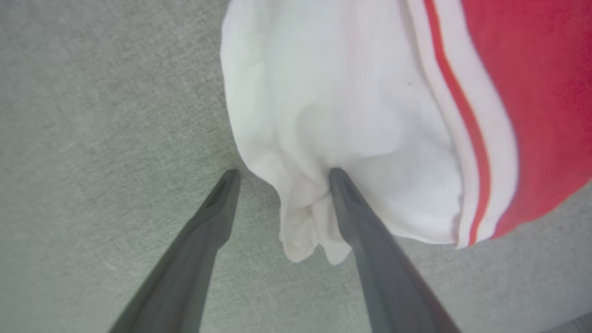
> Who's farther from the camera here, the point at (479, 322) or the point at (410, 240)? Format: JSON
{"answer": "point at (479, 322)"}
> Looking at this photo, what's the depth of the point at (77, 10), in centimetres? Format: JSON
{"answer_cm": 8.9}
> need distance the point at (61, 77) to the point at (245, 18)
Answer in centimetres. Format: JSON
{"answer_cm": 9.0}
> Is the separation between the point at (245, 18) and the camera under 20 cm? Format: JSON
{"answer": true}
> So how far away from us is the point at (115, 286) in this picture, in centimetres? Format: JSON
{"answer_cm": 13.3}
